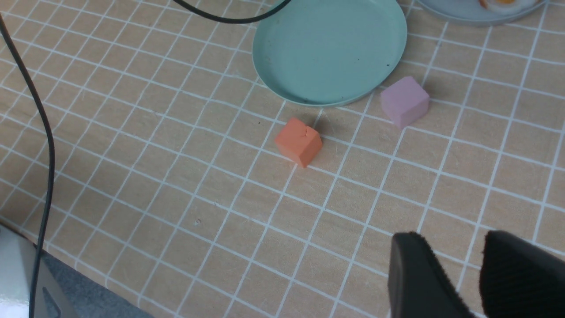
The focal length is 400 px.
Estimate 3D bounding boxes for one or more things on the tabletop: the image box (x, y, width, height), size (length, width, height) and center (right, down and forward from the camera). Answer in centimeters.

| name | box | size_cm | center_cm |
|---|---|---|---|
| pink cube | [380, 76, 49, 53] | [4.1, 3.9, 3.6] | [13.1, -5.6, 43.0] |
| orange cube | [275, 118, 47, 50] | [4.0, 4.0, 3.5] | [1.9, -1.3, 44.4] |

